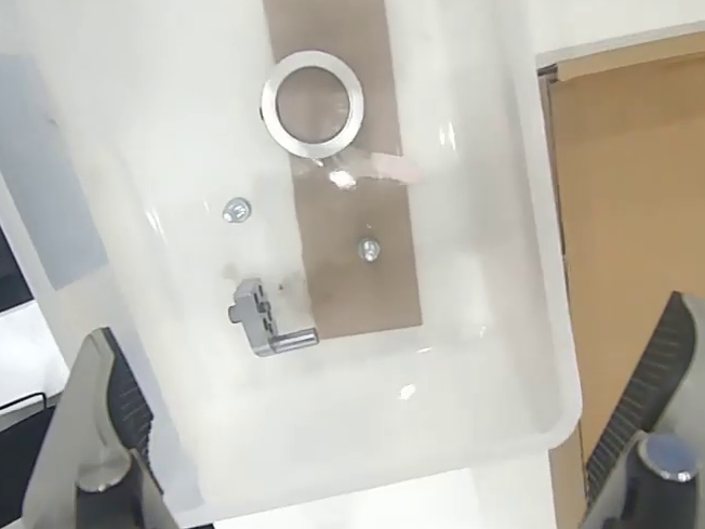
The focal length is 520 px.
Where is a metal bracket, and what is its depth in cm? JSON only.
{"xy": [266, 320], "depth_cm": 28.3}
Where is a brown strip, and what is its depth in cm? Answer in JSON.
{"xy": [334, 23], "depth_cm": 24.9}
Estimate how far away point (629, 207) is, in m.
0.284
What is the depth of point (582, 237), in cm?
28.7
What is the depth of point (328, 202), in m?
0.278
